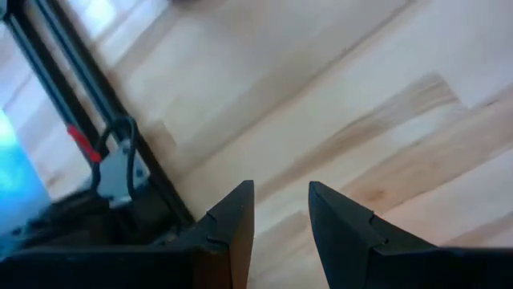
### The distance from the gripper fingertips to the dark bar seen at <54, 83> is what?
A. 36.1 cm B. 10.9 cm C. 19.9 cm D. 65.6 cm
A

